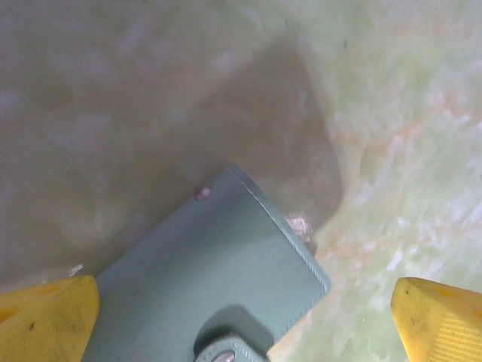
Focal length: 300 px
To line the hand up with the card holder located at 211,286, how far left or right, and how far up or down?
=> left: 11 millimetres, down: 7 millimetres
please estimate depth for the card holder located at 211,286
=> approximately 99 millimetres
